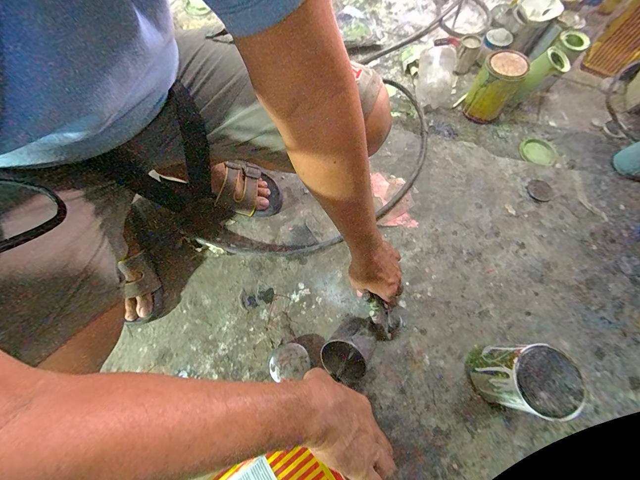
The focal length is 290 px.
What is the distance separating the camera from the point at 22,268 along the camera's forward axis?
0.245 m

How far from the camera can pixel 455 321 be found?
58.6cm

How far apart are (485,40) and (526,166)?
1.345 feet

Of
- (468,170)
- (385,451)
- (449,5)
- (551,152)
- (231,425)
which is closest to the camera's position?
(231,425)

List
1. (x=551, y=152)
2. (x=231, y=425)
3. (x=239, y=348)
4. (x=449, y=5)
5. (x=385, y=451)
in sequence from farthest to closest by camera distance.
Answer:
(x=449, y=5) > (x=551, y=152) > (x=239, y=348) > (x=385, y=451) > (x=231, y=425)

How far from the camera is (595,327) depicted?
0.587m

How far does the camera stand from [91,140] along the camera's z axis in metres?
0.291

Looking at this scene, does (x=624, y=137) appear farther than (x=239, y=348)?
Yes

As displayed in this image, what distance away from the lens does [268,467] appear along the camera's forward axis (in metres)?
0.326

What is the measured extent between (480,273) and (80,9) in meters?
0.701

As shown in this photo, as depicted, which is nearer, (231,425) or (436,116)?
(231,425)

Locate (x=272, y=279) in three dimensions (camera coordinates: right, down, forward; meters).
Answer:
(-0.100, 0.083, 0.612)

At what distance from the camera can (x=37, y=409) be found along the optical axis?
6.59 inches

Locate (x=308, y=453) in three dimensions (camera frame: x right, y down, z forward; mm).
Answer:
(-13, 239, 324)

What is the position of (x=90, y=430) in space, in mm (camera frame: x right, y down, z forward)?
(-136, 112, 171)

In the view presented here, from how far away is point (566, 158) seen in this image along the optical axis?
761 millimetres

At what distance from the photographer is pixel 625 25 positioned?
77.1 cm

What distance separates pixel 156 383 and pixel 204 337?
1.224 feet

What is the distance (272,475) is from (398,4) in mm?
1277

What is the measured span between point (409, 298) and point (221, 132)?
1.521 feet

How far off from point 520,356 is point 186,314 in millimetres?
590

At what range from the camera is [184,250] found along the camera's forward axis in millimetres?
626

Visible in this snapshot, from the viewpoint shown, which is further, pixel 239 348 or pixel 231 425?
pixel 239 348
